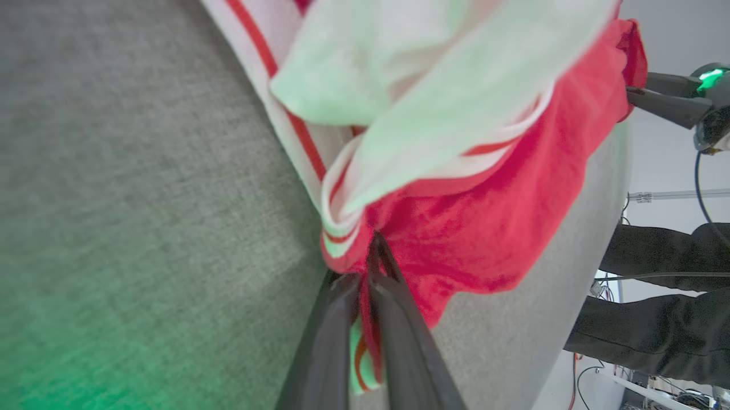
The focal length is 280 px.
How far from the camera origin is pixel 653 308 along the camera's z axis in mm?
644

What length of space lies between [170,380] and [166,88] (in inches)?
2.48

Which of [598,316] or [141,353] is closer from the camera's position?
[141,353]

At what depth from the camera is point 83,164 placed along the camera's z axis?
0.169 feet

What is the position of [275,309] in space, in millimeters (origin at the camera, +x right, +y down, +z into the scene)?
(-22, 30, 71)

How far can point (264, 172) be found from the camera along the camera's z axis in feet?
0.224

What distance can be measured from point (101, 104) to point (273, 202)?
38mm

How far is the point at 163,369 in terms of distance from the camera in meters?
0.059

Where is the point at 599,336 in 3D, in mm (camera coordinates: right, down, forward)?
(585, 360, 670)

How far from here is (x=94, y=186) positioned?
5.2 cm

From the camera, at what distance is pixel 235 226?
6.5 centimetres

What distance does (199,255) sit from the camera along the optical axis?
0.061m

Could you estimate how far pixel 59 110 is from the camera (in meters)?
0.049

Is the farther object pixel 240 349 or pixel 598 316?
pixel 598 316

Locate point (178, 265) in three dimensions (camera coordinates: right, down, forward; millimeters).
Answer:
(-39, 16, 59)

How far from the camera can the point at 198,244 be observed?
2.41 inches

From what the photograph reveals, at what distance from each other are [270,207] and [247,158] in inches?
0.50

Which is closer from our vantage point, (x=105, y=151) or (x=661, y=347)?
(x=105, y=151)

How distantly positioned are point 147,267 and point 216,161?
0.026 m

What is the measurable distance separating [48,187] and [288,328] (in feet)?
0.189

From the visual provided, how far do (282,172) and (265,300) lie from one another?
0.105 feet
